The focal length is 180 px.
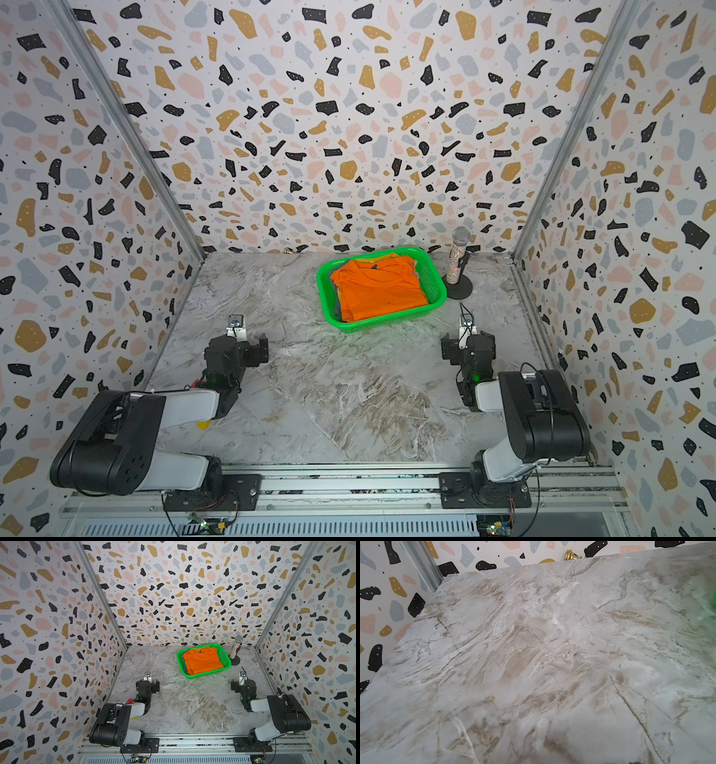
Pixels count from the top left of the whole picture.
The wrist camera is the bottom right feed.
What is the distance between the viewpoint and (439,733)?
186 mm

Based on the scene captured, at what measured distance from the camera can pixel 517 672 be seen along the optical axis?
225 mm

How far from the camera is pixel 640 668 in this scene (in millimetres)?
203

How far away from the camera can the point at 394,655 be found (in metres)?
0.28

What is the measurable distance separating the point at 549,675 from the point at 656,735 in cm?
11.7

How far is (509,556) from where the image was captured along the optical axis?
0.43m

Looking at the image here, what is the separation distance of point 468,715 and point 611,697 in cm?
15.3

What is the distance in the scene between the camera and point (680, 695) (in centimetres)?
17.7

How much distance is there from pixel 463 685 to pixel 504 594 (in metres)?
0.19

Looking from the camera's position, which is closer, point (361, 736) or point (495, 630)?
point (361, 736)

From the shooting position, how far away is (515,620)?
0.29 m

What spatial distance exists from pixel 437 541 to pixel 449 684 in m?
0.34

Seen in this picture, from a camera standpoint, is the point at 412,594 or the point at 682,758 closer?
the point at 682,758

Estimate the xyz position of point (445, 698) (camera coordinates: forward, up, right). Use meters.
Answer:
(0.214, -0.052, -0.110)

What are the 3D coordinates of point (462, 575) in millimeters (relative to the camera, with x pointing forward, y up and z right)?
(425, 159, -170)

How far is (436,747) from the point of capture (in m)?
0.18

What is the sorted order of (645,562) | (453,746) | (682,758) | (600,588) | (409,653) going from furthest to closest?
(645,562) → (600,588) → (409,653) → (453,746) → (682,758)
